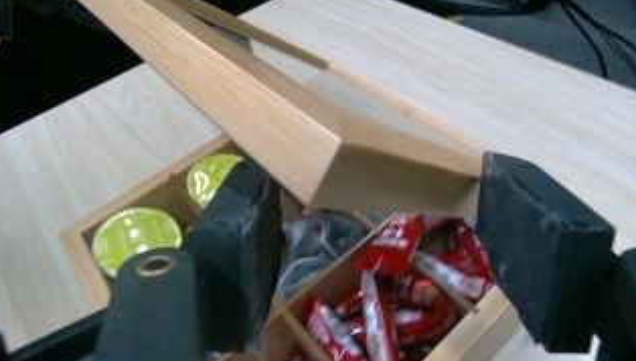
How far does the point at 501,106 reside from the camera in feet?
1.374

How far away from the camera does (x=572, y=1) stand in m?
1.630

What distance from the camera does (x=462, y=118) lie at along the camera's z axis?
415mm

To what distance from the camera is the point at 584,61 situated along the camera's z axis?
1408mm

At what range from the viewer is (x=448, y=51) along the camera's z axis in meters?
0.493

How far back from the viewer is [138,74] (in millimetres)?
566

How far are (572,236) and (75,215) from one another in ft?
1.428

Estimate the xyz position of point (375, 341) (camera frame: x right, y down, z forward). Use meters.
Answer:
(0.029, 0.079, 0.219)

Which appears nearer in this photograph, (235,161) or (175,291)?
(175,291)

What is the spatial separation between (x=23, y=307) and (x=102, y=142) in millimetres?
186

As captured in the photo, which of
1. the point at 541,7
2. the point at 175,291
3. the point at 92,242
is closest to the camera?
the point at 175,291

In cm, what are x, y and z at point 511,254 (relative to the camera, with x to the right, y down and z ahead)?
(3.6, 1.4, 8.0)

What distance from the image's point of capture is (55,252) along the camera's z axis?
1.277 feet

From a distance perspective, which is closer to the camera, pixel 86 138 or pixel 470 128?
pixel 470 128

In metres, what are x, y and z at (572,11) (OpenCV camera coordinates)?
(0.978, -0.649, 1.597)

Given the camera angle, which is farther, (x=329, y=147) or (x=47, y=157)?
(x=47, y=157)

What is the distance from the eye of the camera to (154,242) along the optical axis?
0.980 ft

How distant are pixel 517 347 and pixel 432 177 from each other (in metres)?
0.235

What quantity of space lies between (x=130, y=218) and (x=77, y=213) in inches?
5.68

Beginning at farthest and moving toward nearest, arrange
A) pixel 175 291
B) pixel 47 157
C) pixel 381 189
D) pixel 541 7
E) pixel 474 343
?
pixel 541 7 → pixel 47 157 → pixel 474 343 → pixel 381 189 → pixel 175 291

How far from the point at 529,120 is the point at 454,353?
27.3 centimetres

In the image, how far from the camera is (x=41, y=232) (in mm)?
408

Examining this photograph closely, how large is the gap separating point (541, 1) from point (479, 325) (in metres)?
1.776
